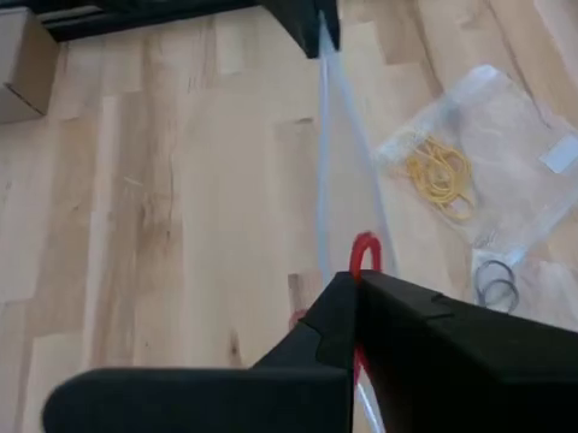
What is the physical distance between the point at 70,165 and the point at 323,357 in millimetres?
420

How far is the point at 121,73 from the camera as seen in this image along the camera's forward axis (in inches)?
17.67

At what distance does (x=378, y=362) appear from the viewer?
0.070 m

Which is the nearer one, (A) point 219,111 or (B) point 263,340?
(B) point 263,340

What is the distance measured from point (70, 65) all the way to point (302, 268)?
36.6 centimetres

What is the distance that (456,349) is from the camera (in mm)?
53

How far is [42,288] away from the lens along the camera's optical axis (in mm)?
359

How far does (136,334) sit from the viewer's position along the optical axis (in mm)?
331

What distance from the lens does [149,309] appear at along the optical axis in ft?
1.107

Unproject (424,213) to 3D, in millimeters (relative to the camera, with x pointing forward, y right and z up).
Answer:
(335, 119, 3)

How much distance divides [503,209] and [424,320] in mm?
310

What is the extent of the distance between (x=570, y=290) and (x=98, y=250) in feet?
1.327

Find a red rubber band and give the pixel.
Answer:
(365, 255)

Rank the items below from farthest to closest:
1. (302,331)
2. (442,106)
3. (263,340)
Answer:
1. (442,106)
2. (263,340)
3. (302,331)

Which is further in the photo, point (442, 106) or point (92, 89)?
point (92, 89)

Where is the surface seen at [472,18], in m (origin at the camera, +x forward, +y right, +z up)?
(0.413, 0.202, 0.218)

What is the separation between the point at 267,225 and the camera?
352 mm

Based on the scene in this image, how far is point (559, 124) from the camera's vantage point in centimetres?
34.9
